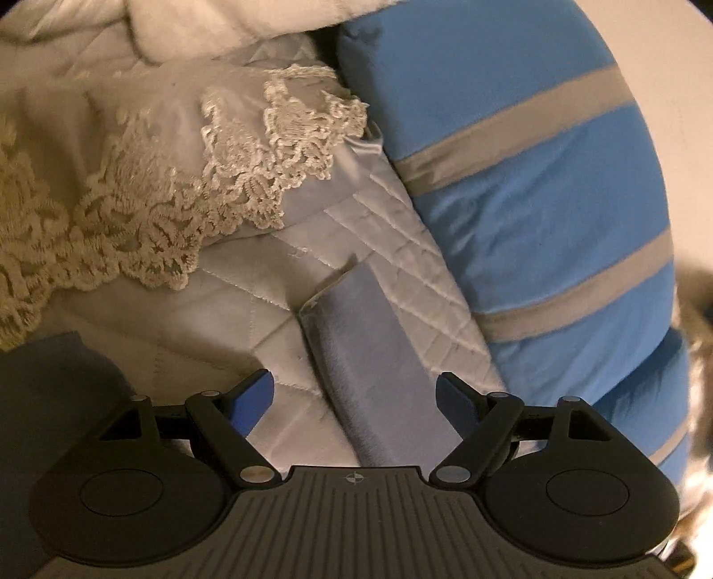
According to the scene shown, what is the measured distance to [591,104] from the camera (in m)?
0.24

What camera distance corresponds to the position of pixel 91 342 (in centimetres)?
9.7

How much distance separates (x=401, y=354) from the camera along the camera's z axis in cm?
24.6

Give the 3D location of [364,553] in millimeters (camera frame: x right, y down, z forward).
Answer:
(2, 39, 40)

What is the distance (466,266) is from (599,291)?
0.556 ft

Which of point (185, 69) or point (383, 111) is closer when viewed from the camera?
point (185, 69)

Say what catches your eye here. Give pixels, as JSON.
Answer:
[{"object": "lace-edged cloth", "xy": [155, 200]}]

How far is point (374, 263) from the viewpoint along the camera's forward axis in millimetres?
271

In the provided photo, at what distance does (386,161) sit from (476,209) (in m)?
0.11

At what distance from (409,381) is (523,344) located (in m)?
0.20

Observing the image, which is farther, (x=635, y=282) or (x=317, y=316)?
(x=635, y=282)

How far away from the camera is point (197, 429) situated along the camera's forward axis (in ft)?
0.25

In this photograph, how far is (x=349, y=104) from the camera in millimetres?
267

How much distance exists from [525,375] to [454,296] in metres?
0.15

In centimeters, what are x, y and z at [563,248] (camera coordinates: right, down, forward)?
(22.5, -5.6, 30.2)

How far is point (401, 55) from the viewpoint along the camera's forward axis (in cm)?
25.3

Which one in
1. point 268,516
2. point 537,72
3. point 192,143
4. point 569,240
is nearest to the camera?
point 268,516

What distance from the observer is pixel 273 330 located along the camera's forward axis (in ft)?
0.57
